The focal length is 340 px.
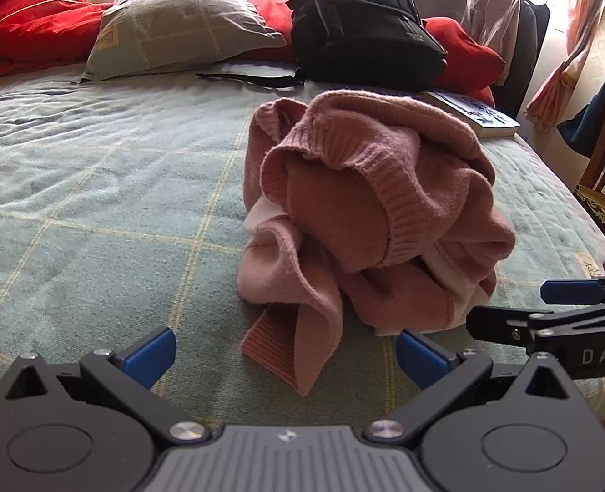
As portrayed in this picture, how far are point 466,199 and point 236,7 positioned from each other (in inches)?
29.38

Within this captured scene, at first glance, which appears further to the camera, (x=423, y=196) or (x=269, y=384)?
(x=269, y=384)

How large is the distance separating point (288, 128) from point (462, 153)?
0.437ft

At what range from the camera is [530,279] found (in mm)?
340

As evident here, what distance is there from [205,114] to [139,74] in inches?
11.40

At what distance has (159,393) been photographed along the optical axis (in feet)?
0.616

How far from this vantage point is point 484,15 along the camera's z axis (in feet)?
4.825

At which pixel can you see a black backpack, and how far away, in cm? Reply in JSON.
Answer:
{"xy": [363, 21], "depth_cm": 58.2}

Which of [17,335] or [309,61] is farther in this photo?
[309,61]

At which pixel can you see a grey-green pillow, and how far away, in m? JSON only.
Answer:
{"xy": [182, 30], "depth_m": 0.594}

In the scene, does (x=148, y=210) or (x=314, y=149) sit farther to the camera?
(x=148, y=210)

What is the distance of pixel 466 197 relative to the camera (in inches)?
8.00

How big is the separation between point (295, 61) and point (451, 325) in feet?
2.350

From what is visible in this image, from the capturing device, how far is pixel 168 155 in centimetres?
37.8

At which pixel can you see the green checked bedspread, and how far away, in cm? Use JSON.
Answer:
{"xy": [63, 198], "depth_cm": 29.2}

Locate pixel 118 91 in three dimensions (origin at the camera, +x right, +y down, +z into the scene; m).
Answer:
(-0.348, -0.298, 0.529)

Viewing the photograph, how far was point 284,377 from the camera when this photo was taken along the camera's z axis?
21.3 centimetres

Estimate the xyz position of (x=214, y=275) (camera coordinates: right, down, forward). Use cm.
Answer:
(-7.0, 2.3, 26.2)

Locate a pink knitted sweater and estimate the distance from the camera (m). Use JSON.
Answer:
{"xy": [363, 216], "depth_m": 0.178}

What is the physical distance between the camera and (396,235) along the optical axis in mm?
178

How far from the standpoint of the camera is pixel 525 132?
180.0cm
